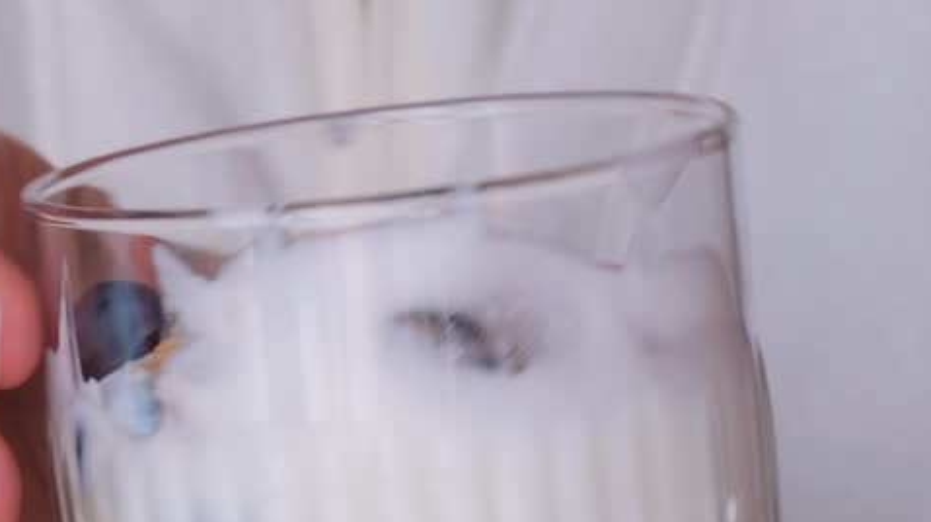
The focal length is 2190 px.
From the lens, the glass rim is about 24.5 cm away.
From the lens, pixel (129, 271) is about 23.1 cm away.
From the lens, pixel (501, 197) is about 21.7 cm away.
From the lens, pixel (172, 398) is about 22.9 cm away.
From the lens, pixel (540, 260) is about 22.3 cm away.
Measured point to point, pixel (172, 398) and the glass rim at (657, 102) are 6.5 cm apart.
